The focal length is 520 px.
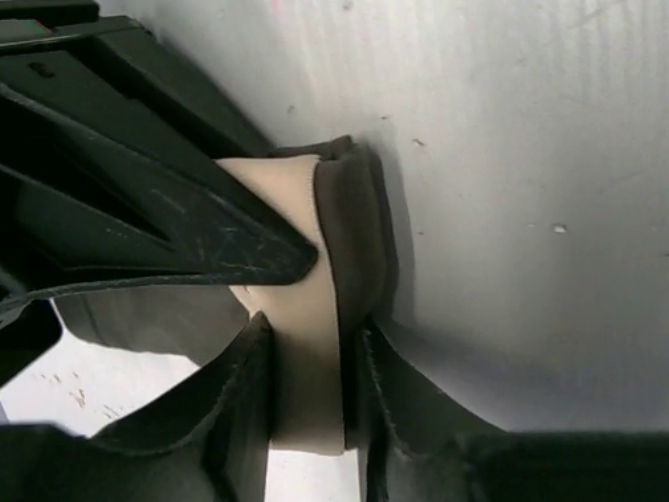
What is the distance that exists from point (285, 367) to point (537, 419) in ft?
0.206

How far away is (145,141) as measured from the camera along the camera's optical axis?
0.373 feet

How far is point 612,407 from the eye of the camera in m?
0.111

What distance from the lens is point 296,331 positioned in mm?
127

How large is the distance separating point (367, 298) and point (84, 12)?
0.112m

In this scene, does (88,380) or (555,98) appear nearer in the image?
(555,98)

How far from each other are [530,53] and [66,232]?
114 mm

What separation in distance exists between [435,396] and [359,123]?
6.9 cm

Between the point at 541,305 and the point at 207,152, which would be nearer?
the point at 541,305

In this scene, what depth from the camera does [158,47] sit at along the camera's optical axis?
0.476 feet

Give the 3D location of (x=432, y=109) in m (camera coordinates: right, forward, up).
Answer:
(0.022, 0.112, 0.031)

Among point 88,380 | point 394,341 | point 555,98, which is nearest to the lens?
point 555,98

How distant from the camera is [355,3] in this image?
11.5 centimetres

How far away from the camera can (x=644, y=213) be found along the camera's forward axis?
0.093 meters

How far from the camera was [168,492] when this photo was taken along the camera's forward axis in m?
0.052

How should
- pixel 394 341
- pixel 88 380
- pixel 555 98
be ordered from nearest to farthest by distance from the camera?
pixel 555 98, pixel 394 341, pixel 88 380

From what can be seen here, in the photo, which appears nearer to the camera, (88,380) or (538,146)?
(538,146)

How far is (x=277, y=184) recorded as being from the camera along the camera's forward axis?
0.383 ft

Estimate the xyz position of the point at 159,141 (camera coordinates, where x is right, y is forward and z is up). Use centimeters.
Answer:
(-3.9, 11.6, 2.5)

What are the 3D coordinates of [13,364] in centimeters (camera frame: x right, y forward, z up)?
(-12.2, 19.9, -4.3)

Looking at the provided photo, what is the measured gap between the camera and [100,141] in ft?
0.359

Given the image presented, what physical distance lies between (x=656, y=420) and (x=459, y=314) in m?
0.047

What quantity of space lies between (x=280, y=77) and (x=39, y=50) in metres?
0.057
